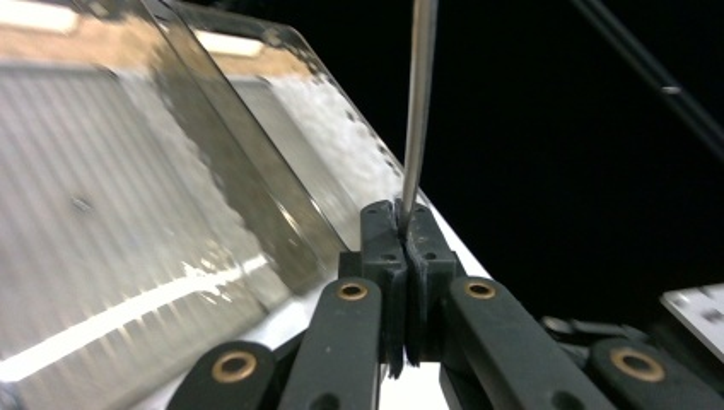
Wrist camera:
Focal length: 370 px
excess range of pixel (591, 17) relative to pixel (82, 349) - 66 cm
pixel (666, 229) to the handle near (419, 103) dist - 113 cm
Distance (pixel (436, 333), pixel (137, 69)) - 36 cm
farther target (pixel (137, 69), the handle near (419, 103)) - pixel (137, 69)
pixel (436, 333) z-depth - 8 cm
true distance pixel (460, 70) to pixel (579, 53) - 29 cm
